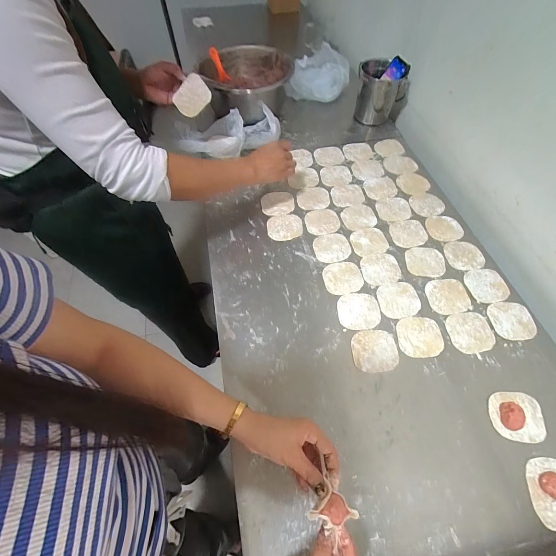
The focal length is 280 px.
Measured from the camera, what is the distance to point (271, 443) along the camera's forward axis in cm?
35.0

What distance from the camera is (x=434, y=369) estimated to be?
19.36 inches

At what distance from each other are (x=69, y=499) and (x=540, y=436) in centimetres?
60.9

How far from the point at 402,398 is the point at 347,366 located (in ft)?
0.327

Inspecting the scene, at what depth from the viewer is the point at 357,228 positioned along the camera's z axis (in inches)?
26.02

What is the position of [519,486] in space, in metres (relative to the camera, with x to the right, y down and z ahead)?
(0.352, 0.305, 0.409)

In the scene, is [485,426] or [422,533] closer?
[422,533]

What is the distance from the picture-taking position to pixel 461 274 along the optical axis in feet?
1.932

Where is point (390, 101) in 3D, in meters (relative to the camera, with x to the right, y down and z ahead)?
(0.323, -0.505, 0.801)

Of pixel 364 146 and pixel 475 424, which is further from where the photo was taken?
pixel 364 146

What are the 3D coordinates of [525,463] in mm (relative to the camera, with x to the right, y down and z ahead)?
(372, 278, 421)

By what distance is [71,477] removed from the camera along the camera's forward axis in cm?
16.9

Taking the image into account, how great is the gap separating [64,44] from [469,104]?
0.895m

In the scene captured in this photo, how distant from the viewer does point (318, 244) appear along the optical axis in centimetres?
63.7

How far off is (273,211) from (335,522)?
0.578 metres

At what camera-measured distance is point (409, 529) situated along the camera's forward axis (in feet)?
1.259

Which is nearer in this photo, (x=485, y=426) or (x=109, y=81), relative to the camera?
(x=485, y=426)

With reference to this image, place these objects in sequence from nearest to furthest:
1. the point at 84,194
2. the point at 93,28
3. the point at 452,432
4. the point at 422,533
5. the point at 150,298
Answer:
the point at 422,533, the point at 452,432, the point at 84,194, the point at 93,28, the point at 150,298

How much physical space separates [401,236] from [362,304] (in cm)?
20.3

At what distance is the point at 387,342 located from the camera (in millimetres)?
516

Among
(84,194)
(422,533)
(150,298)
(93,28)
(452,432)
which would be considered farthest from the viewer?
(150,298)

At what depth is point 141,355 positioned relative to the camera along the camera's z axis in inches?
13.49

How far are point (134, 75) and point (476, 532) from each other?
102.1 centimetres
